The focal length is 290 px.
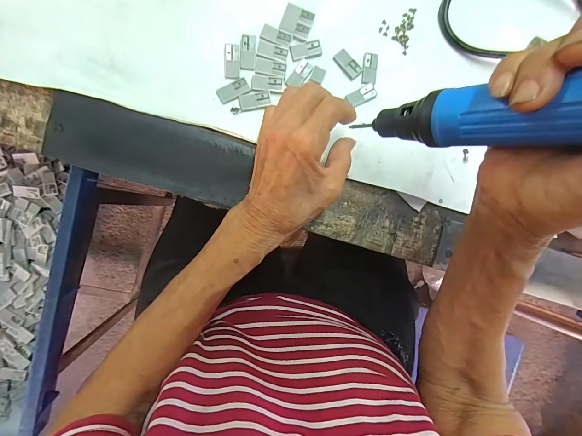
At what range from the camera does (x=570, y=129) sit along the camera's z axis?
126 millimetres

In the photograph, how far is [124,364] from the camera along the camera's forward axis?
0.723 feet

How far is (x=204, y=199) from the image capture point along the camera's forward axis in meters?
0.247

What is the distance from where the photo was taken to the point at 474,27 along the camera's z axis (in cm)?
28.1

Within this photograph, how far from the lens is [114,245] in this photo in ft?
2.848

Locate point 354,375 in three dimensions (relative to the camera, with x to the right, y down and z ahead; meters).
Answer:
(0.052, 0.127, 0.238)

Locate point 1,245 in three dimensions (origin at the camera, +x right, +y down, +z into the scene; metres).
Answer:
(-0.353, 0.033, 0.358)

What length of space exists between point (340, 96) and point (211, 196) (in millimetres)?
149

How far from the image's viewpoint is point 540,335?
110.3 cm

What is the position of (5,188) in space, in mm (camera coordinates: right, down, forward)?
(-343, -36, 354)

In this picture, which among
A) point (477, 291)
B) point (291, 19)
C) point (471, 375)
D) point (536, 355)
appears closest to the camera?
point (477, 291)

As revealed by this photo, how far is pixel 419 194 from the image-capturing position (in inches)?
11.08

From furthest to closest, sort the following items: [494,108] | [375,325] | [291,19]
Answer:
[375,325], [291,19], [494,108]

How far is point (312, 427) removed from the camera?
7.85 inches

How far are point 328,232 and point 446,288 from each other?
4.18 inches

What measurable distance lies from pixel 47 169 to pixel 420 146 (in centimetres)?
43.2

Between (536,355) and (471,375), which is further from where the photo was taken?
(536,355)

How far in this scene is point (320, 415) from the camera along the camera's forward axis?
0.207 m

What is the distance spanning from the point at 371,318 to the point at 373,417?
15.8 centimetres

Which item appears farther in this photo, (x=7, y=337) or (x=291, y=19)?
(x=7, y=337)

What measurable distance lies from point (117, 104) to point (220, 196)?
106mm

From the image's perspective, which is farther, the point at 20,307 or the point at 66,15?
the point at 20,307

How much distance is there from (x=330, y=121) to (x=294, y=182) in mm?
47
